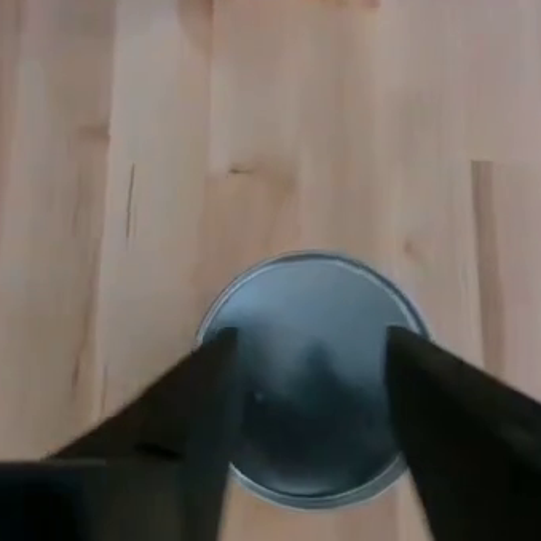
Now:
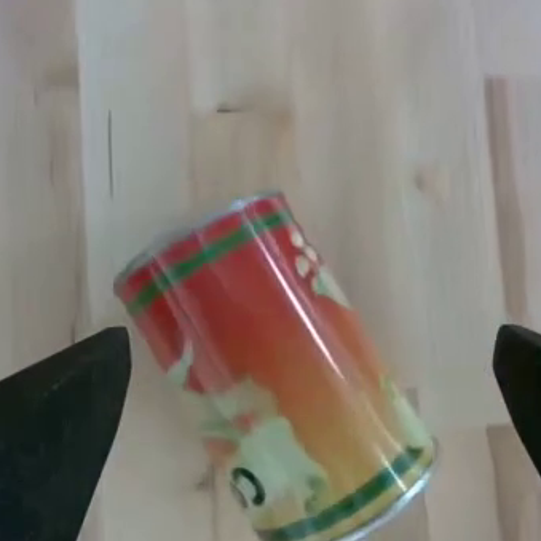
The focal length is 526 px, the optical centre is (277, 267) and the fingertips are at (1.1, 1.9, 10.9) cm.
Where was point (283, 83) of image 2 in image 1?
[290, 153]
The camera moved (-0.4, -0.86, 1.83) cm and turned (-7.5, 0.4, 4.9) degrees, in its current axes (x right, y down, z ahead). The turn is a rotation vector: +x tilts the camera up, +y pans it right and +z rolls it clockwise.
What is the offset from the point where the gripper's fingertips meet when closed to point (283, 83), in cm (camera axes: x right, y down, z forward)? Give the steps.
In image 1: (290, 153)
Lens distortion: small
Corrected for the turn = (290, 153) rotated by (7.5, -0.4, -4.9) degrees = (274, 78)
Disparity in x = 274 - 283 = -9 px, too small to triangulate
Depth by eye ≈ 22.7 cm
Right of the camera = (x - centre x) · depth / focal length = (283 - 277) · 22.7 / 526 = 0.3 cm
Down from the camera = (y - centre y) · depth / focal length = (83 - 267) · 22.7 / 526 = -7.9 cm
Offset = (right, down, depth) - fingertips = (0.3, -7.9, 22.7) - (1.1, 1.9, 10.9) = (-0.8, -9.8, 11.8) cm
Between the fingers? no
